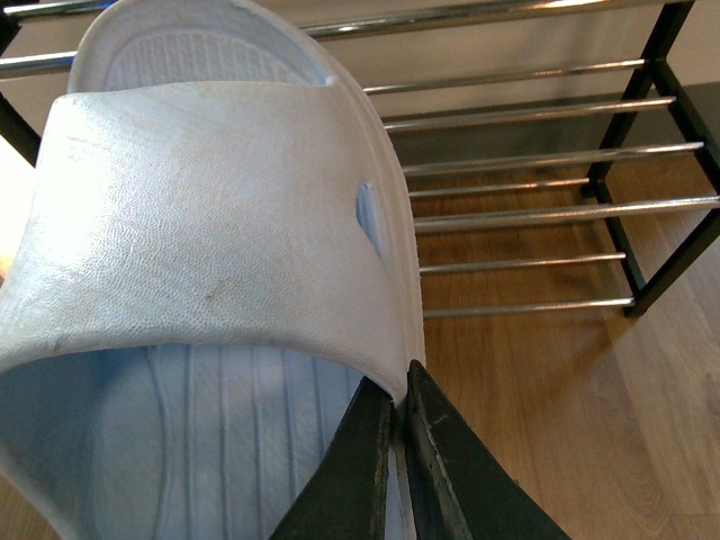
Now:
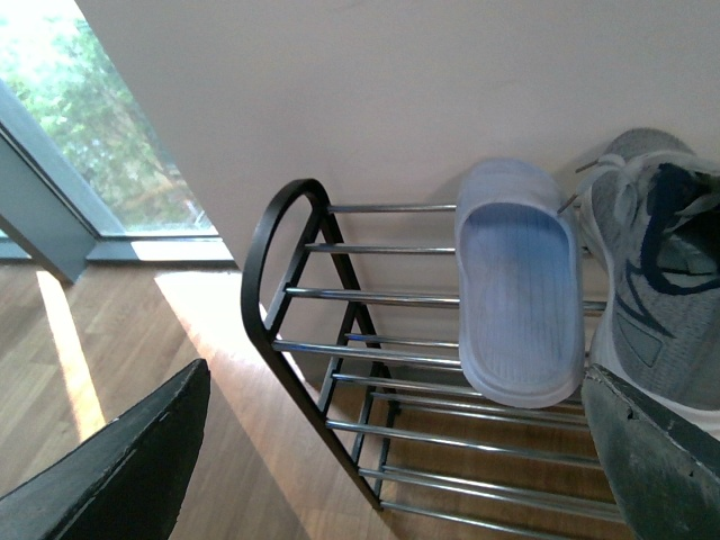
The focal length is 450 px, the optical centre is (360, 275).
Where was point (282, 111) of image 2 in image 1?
out of view
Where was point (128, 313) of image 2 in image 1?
out of view
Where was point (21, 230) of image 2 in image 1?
out of view
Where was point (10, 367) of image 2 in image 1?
out of view
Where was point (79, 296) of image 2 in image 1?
out of view
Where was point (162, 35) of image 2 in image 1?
out of view
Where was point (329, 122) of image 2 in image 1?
out of view
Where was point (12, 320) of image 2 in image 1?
out of view
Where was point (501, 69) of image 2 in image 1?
out of view
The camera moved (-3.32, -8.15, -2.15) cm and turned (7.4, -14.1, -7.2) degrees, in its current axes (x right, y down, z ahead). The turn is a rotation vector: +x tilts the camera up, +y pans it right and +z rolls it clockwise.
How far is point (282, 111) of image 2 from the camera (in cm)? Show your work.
Same point in image 1: out of view, so can't triangulate
Depth by eye: about 43.8 cm
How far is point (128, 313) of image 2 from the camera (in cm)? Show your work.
Same point in image 1: out of view, so can't triangulate
Depth by eye: about 131.9 cm
